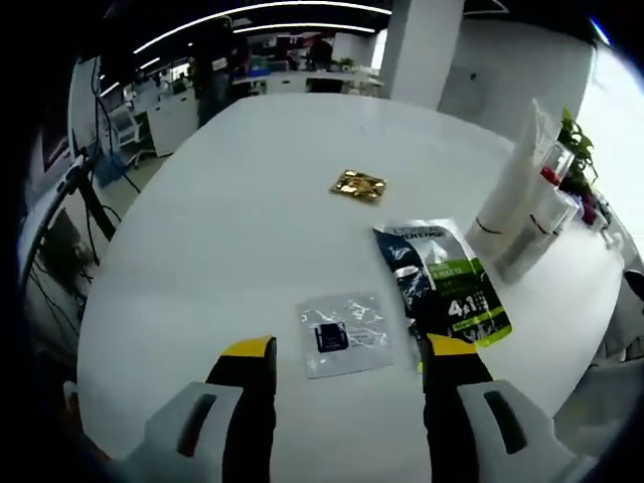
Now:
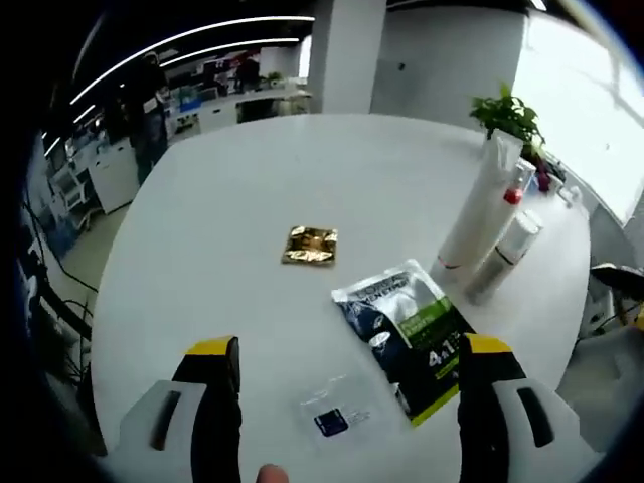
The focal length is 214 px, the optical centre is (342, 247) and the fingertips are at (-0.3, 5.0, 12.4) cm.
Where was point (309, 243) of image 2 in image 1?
[359, 183]
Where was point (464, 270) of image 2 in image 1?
[497, 239]
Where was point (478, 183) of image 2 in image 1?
[517, 150]
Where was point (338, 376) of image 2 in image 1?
[357, 292]
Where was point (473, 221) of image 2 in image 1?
[510, 190]
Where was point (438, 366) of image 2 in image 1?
[457, 317]
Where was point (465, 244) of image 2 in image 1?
[501, 208]
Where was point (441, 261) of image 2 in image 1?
[478, 222]
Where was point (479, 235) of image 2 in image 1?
[515, 205]
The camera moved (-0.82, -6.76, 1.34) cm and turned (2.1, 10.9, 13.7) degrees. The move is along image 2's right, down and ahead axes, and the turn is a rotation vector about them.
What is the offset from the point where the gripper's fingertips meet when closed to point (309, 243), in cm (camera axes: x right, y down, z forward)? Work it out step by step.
Same point in image 1: (359, 183)
Lens distortion: small
Without the rotation = (359, 183) rotated by (-2.1, -10.9, -13.7) degrees = (304, 193)
Parallax in y = 193 − 243 = -50 px
Pixels from centre = 193 − 247 = -54 px
Depth = (focal length × move down − pixels from centre × move ahead) / parallax = (214 × (-6.76) − (-54) × 1.34) / (-50) = (-1446.64 − (-72.36)) / (-50) = -1374.28 / (-50) = 27.5 cm
Right of the camera = (x − centre x) × depth / focal length = (309 − 342) × 27.5 / 214 = -4.2 cm
Down from the camera = (y − centre y) × depth / focal length = (243 − 247) × 27.5 / 214 = -0.5 cm
From the fingertips = (right, down, depth) − fingertips = (-4.2, -0.5, 27.5) − (-0.3, 5.0, 12.4) = (-3.9, -5.5, 15.1) cm
Would the fingertips close on that exact spot? no
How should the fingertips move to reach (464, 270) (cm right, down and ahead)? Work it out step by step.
Same point in image 1: (497, 239)
Lens distortion: too large to triangulate
Estimated depth ≈ 22.7 cm
Right of the camera ≈ 14.8 cm
Down from the camera ≈ 2.7 cm
From the fingertips = (right, down, depth) − fingertips = (14.8, 2.7, 22.7) − (-0.3, 5.0, 12.4) = (15.1, -2.3, 10.3) cm
Would the fingertips close on that exact spot? no
